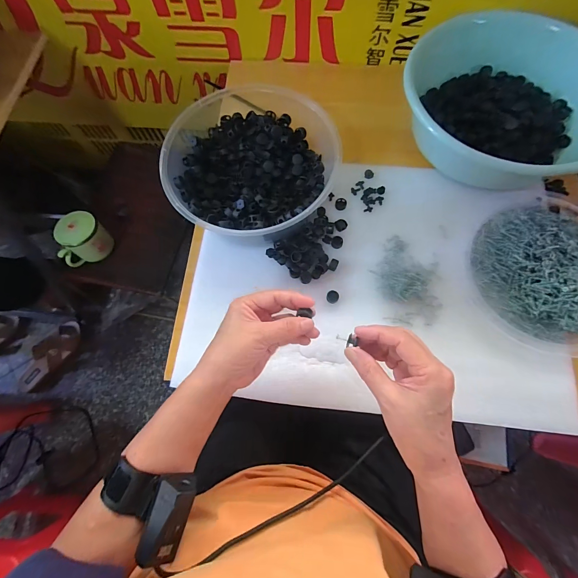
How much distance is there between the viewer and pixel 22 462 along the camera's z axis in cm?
93.9

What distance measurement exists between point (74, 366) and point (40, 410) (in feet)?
0.518

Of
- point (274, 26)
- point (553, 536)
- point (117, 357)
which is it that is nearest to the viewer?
point (274, 26)

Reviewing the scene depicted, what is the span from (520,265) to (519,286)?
0.030m

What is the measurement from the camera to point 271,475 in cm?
38.3

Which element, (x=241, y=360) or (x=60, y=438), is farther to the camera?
(x=60, y=438)

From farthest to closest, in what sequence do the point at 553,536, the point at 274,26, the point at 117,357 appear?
1. the point at 117,357
2. the point at 553,536
3. the point at 274,26

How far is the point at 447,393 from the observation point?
0.841 feet

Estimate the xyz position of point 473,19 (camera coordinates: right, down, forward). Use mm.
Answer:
(266, -388, 428)

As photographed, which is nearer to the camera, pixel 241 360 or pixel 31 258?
pixel 241 360

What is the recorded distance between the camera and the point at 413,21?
511 millimetres

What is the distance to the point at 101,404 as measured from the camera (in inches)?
38.22

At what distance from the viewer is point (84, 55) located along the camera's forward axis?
0.653m

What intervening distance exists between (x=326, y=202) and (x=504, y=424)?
1.308ft

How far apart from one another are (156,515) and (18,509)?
3.492 ft

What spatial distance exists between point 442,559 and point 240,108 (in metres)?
0.712

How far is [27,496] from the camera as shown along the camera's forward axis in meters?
0.922

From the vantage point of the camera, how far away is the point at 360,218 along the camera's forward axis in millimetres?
476

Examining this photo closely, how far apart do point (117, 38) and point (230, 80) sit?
23.9 centimetres

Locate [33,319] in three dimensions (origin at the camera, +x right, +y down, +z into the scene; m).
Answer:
(-0.924, 0.111, 1.075)

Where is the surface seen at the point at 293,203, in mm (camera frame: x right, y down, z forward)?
(7, -125, 432)

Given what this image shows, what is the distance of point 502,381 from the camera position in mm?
402

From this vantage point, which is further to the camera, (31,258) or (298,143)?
(31,258)
